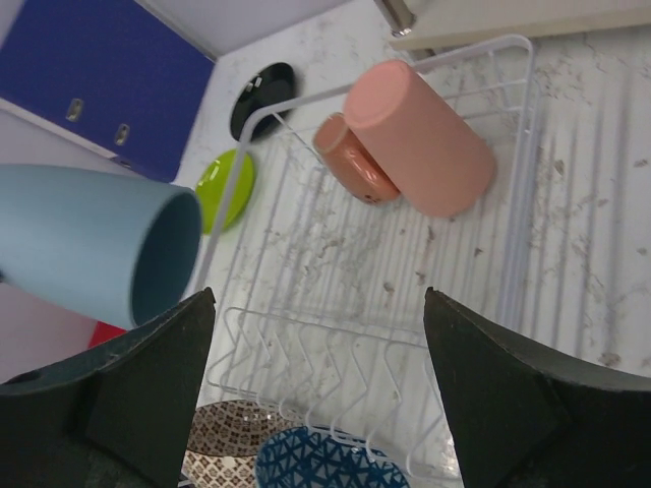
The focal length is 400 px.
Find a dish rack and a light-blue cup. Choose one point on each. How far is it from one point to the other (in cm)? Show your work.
Dish rack: at (323, 273), depth ≈ 46.7 cm
Light-blue cup: at (103, 244), depth ≈ 16.9 cm
Difference in the image plane ≈ 10.1 cm
Depth difference = 46.7 - 16.9 = 29.8 cm
Distance = √(difference in the image plane² + depth difference²) = √(10.1² + 29.8²) = 31.5 cm
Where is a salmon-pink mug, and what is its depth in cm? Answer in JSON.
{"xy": [425, 147], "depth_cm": 30.2}
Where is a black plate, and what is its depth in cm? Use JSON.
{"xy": [272, 86], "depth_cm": 66.1}
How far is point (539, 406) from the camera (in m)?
0.070
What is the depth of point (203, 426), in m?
0.390
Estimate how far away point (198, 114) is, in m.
0.827
